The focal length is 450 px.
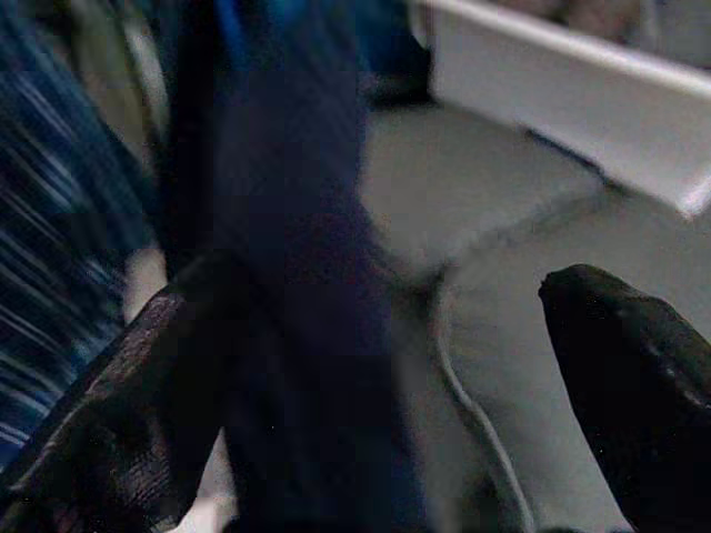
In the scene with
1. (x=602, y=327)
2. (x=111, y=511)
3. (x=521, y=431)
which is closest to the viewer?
(x=111, y=511)

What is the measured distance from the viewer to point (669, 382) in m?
0.063

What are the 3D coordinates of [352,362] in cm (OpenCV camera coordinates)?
(0.0, 2.2, 9.6)

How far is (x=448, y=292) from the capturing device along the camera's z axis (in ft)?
1.228

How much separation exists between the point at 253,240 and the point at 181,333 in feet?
0.114

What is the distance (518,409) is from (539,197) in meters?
0.239

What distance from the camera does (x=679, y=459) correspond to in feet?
0.206

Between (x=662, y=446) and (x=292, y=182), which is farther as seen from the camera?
(x=292, y=182)

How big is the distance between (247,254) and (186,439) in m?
0.041

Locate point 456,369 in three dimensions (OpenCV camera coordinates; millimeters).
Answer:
(78, 82, 345)

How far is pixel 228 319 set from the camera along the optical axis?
3.38 inches

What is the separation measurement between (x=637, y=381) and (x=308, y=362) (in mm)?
60

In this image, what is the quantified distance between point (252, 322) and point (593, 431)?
0.227 feet

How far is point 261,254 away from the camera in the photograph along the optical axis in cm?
9.9

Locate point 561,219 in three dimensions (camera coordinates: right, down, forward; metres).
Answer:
(0.211, -0.043, 0.458)

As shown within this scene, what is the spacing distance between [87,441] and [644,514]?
0.263 ft

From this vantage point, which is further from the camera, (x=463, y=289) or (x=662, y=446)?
(x=463, y=289)

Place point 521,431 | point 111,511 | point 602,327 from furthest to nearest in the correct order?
point 521,431
point 602,327
point 111,511

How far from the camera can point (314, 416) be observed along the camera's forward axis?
4.18 inches

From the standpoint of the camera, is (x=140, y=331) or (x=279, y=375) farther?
(x=279, y=375)

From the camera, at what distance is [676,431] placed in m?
0.062

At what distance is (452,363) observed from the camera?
0.346 meters

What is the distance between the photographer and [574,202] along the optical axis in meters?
0.477
